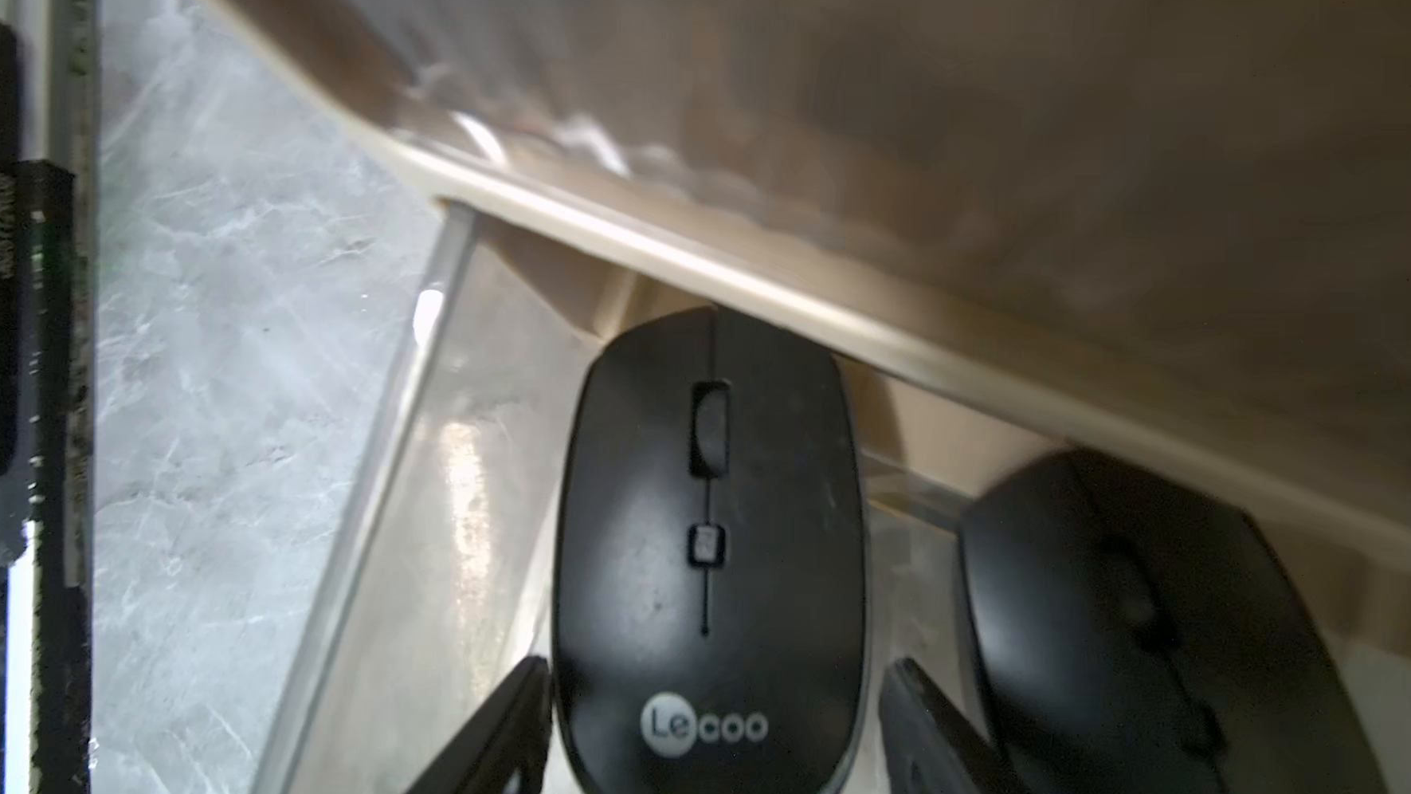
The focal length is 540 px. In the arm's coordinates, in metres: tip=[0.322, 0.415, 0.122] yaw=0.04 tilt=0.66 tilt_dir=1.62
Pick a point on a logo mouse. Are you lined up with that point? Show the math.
Logo mouse: at (711, 585)
Spot straight below the gripper: (717, 687)
Offset right in the image ~ -0.001 m
Offset up in the image ~ 0.017 m
Image right, in the arm's axes = (cos(yaw), sin(yaw)) = (cos(0.04), sin(0.04)) = (0.999, 0.040)
Image up, in the arm's axes = (-sin(yaw), cos(yaw)) = (-0.040, 0.999)
Move = offset right * image right + offset up * image up = -0.001 * (0.999, 0.040) + 0.017 * (-0.040, 0.999) = (-0.002, 0.017) m
Target = tip + move = (0.322, 0.415) + (-0.002, 0.017) = (0.320, 0.432) m
Length of the move = sqrt((-0.002)**2 + 0.017**2) = 0.017 m
Lined up (within 0.02 m)? 0.017 < 0.02, so yes
